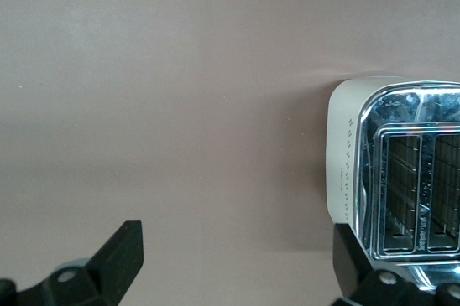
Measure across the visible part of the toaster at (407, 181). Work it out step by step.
True size ~ 21.7 cm
Opposite edges: (404, 270), (411, 81)
Apparent size = sqrt((411 - 404)**2 + (270 - 81)**2) = 189 px
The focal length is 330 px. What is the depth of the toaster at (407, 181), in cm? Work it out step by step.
Depth = focal length * true size / apparent size = 330 * 21.7 / 189 = 37.9 cm
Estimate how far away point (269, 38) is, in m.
0.510
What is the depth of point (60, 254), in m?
0.555
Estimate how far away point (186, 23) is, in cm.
50.3
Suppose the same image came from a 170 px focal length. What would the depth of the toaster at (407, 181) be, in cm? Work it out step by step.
Depth = focal length * true size / apparent size = 170 * 21.7 / 189 = 19.5 cm
